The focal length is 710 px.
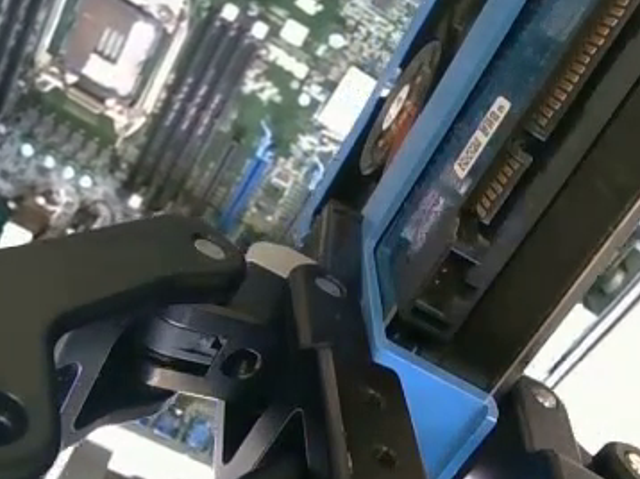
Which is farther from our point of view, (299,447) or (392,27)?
(392,27)

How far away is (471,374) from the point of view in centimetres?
11.4

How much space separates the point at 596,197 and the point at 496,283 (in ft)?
0.067

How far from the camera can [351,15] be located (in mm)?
450

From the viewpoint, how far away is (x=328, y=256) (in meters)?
0.133

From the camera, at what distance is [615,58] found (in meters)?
0.103

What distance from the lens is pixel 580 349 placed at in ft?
1.208

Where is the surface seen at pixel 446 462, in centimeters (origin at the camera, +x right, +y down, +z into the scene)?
(2.0, 3.6, 11.0)

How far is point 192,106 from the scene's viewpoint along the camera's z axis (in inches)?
18.93

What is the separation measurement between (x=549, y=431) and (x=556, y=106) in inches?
1.99

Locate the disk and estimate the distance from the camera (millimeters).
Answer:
(562,143), 107 millimeters

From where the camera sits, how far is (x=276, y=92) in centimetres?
47.3

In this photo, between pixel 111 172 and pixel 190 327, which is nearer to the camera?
pixel 190 327

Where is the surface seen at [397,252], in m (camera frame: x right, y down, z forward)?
(0.014, 0.003, 0.130)

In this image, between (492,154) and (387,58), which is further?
(387,58)

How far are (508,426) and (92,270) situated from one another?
0.064 meters

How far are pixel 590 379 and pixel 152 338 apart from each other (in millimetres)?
552

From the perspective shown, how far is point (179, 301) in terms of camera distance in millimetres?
95
